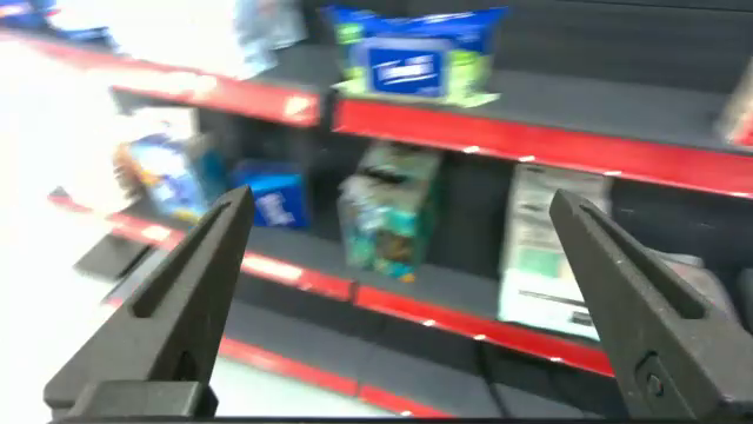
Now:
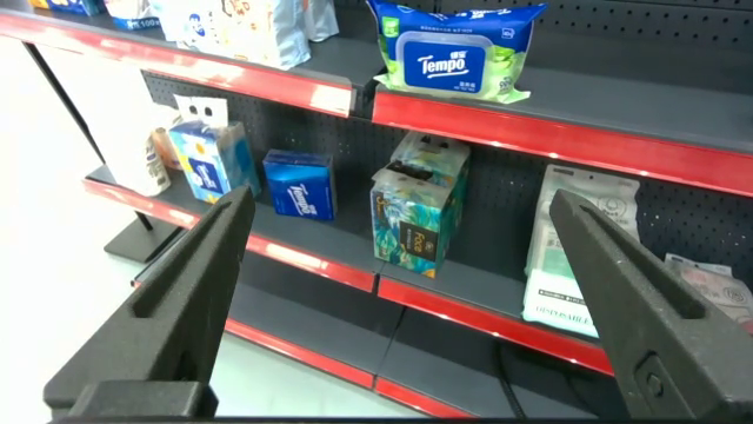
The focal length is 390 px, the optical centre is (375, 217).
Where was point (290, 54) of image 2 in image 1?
[251, 63]
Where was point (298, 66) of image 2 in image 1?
[261, 74]
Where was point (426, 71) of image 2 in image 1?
[389, 77]
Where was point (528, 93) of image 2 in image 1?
[494, 96]
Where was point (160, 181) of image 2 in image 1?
[130, 195]
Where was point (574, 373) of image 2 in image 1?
[558, 371]
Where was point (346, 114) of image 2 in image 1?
[315, 122]
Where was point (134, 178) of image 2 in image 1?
[100, 193]
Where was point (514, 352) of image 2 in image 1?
[498, 353]
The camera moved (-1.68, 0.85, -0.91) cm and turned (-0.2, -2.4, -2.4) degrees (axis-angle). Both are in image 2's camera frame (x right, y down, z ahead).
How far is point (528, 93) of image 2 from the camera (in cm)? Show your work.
Match in image 1: (494, 96)
Lens distortion: small
With the camera's turn undone = (494, 96) rotated by (0.2, 2.4, 2.4) degrees = (517, 98)
Shift in x = 517 − 528 = -11 px
Pixels from centre = 517 − 375 = 142 px
Depth = (focal length × move right − pixels from centre × move ahead) / shift = (390 × (-1.68) − 142 × (-0.91)) / (-11) = (-655.2 − (-129.22)) / (-11) = -525.98 / (-11) = 47.8 cm
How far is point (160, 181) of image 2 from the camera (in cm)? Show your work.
Match in image 1: (130, 195)
Lens distortion: small
With the camera's turn undone = (130, 195) rotated by (0.2, 2.4, 2.4) degrees = (153, 185)
Shift in x = 153 − 160 = -7 px, too small to triangulate
Depth by eye ≈ 95.4 cm
